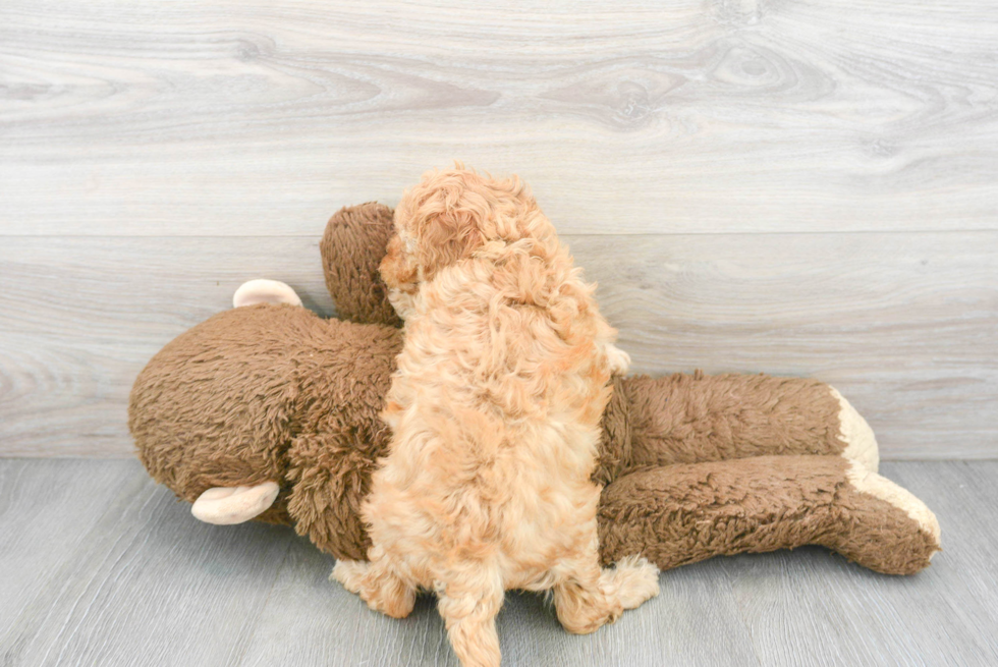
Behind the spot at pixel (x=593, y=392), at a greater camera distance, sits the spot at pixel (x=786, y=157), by 9.4 cm.
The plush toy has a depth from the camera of 64.1 cm.
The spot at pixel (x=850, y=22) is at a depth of 60.2 cm.
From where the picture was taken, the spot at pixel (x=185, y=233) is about 65.5 cm away.
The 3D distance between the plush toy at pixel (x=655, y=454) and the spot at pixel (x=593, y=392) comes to 13.1 cm.
